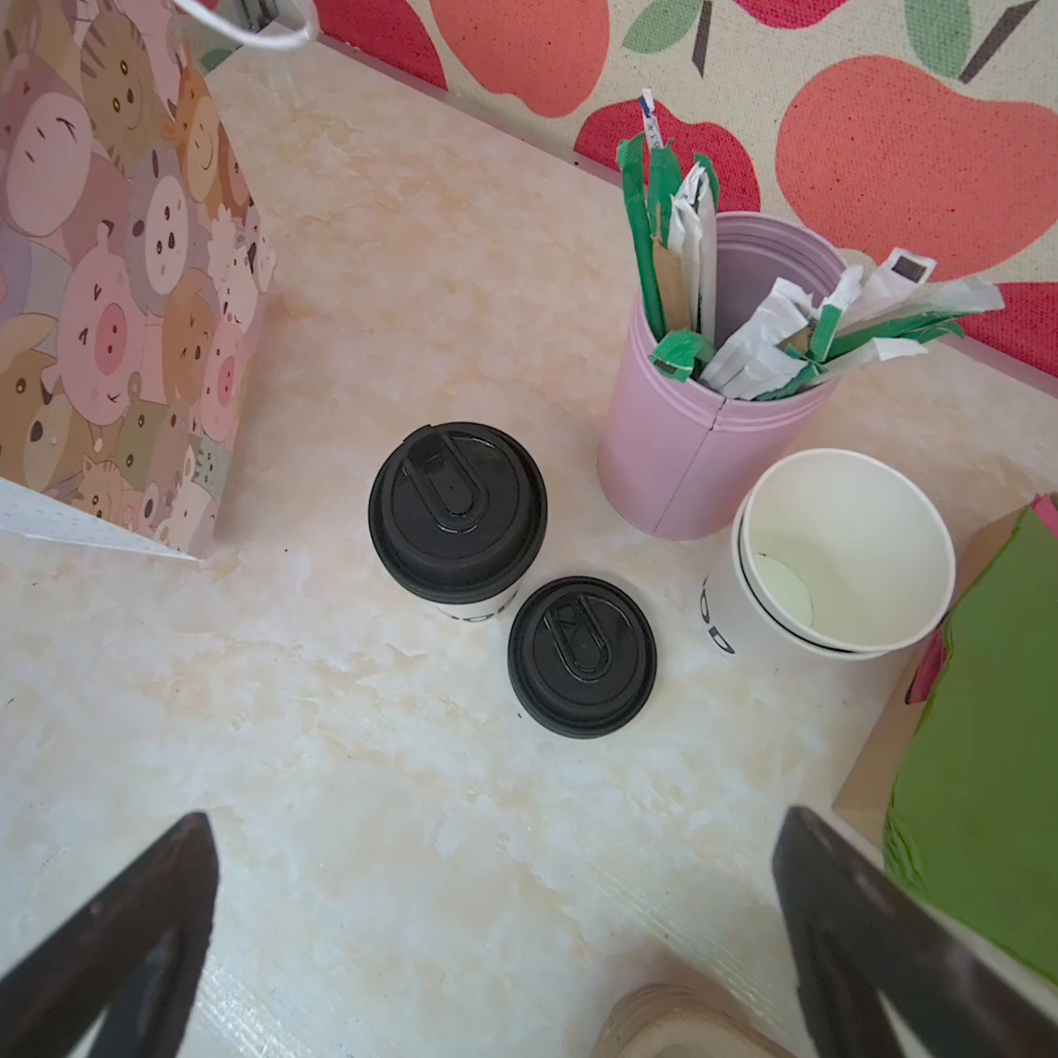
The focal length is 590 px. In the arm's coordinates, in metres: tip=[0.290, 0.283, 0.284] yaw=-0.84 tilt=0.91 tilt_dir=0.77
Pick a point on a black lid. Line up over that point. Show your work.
Black lid: at (582, 641)
Spot straight below the gripper: (509, 811)
Error right in the picture ≈ 0.045 m
Error up in the picture ≈ 0.085 m
Picture right, in the arm's axes = (cos(yaw), sin(yaw)) = (cos(-0.84), sin(-0.84)) = (0.667, -0.745)
Picture up, in the arm's axes = (-sin(yaw), cos(yaw)) = (0.745, 0.667)
Move = error right · picture right + error up · picture up = 0.045 · (0.667, -0.745) + 0.085 · (0.745, 0.667) = (0.093, 0.023) m
New position = tip + move = (0.290, 0.283) + (0.093, 0.023) = (0.383, 0.306) m
Length of the move = √(0.093² + 0.023²) = 0.096 m
Already lined up (within 0.02 m)? 0.096 ≥ 0.02, so no
